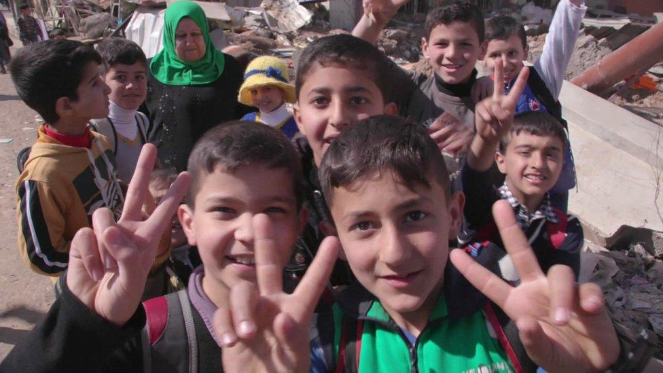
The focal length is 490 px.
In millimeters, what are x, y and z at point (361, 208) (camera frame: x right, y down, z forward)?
(77, 56, 1273)

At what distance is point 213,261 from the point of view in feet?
4.59

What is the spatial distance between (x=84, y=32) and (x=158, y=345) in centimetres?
1371

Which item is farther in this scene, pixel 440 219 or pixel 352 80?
pixel 352 80

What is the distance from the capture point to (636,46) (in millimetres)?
4770

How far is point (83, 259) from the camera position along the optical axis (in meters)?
1.17

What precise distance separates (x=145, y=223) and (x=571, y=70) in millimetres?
8144

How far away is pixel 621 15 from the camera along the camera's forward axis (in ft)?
42.0

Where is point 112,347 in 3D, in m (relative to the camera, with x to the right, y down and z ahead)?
(-0.52, 0.38, 1.17)

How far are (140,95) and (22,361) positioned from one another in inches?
79.5

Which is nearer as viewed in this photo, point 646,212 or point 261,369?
point 261,369

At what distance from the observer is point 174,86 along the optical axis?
309cm

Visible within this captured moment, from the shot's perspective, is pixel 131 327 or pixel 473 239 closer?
pixel 131 327

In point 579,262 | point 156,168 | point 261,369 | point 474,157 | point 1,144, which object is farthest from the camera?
point 1,144

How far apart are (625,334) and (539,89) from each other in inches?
80.1

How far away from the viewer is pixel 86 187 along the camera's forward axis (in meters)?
2.12

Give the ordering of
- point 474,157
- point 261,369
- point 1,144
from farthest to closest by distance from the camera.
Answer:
point 1,144 > point 474,157 > point 261,369

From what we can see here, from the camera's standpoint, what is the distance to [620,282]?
3.41m

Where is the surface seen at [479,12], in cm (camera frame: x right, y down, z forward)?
(82, -97, 273)

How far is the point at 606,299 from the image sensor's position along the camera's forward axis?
10.3 feet

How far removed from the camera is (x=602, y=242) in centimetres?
395

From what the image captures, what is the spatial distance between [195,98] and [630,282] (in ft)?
10.5

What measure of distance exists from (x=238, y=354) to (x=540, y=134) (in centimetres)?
178
